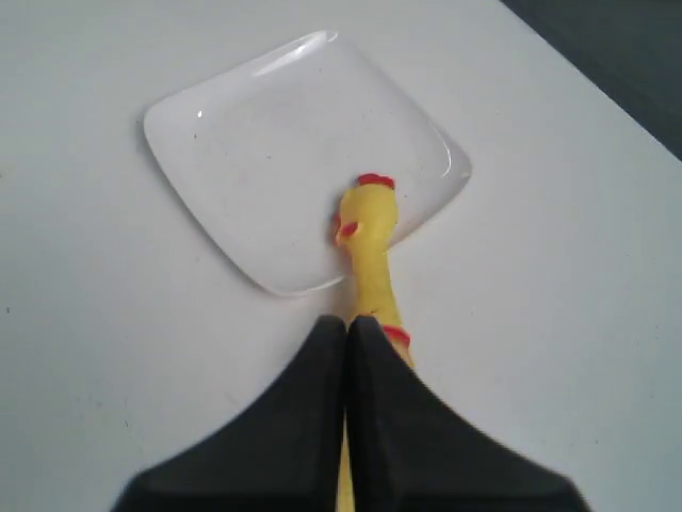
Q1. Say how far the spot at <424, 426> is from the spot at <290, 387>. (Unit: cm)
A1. 2.3 cm

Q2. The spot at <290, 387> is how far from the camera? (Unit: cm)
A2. 8.3 cm

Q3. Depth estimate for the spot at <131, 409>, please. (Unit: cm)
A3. 37.6 cm

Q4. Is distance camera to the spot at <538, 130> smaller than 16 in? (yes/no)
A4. No

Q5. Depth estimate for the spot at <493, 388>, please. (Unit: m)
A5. 0.411 m

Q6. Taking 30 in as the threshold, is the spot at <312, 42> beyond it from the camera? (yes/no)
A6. No

